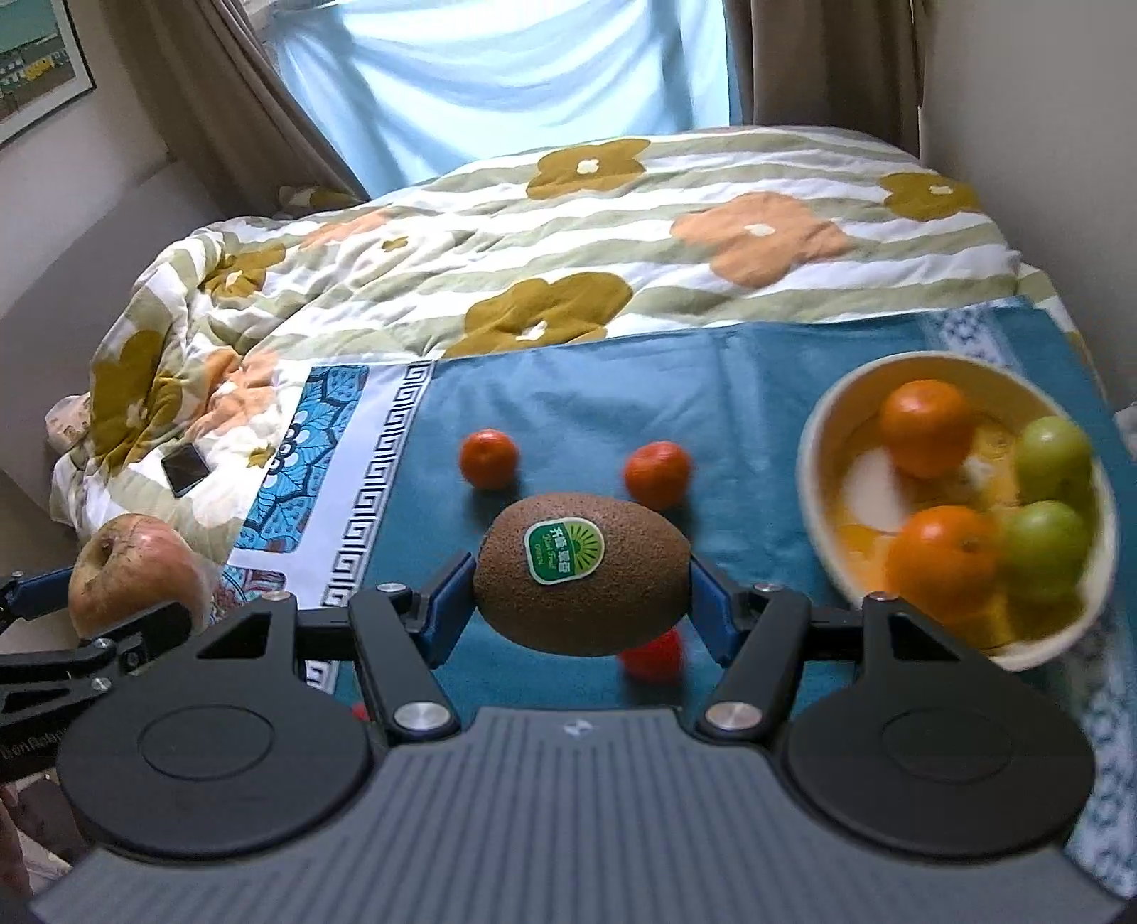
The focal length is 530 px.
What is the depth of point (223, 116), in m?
1.157
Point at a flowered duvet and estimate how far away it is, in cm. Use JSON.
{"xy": [625, 235], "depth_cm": 84.2}
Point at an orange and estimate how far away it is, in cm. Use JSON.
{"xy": [929, 421], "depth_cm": 23.2}
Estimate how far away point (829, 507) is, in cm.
25.5
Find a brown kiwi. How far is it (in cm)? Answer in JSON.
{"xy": [622, 588], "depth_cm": 11.9}
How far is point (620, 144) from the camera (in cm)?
107.8
